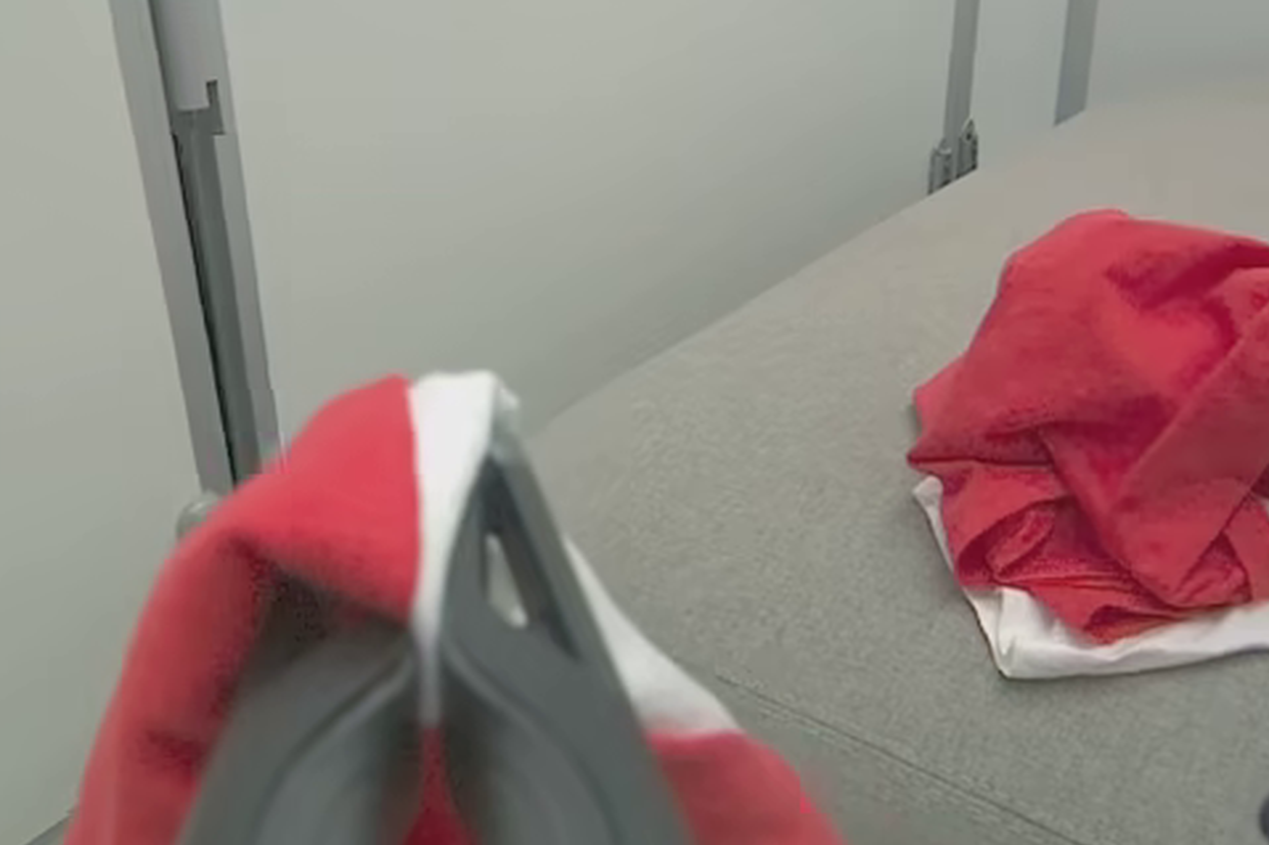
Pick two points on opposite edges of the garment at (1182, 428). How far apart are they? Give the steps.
Real size ≈ 15.7 cm
Endpoints: (1149, 221), (1219, 653)
Apparent size = √((1219 − 1149)² + (653 − 221)²) = 438 px
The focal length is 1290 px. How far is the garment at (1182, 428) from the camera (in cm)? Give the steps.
Depth = focal length × real size / apparent size = 1290 × 15.7 / 438 = 46.2 cm
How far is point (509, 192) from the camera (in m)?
1.02
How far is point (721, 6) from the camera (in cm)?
117.4
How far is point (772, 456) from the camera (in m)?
0.60
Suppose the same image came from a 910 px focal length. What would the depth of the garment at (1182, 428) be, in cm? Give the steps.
Depth = focal length × real size / apparent size = 910 × 15.7 / 438 = 32.6 cm
